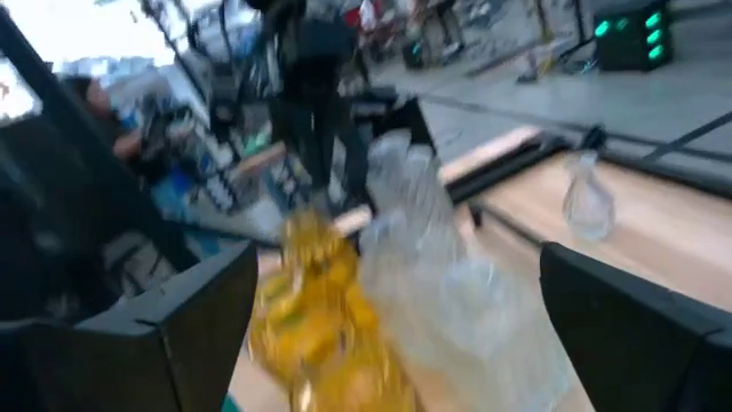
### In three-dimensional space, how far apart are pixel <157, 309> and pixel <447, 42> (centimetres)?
508.5 cm.

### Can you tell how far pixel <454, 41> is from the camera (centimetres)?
458.2 cm.

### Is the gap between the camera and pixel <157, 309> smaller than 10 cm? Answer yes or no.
Yes.

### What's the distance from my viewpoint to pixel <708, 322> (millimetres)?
62 mm.

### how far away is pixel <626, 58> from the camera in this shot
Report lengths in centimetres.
267.9 cm.

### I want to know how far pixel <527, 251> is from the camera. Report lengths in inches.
21.0 in.

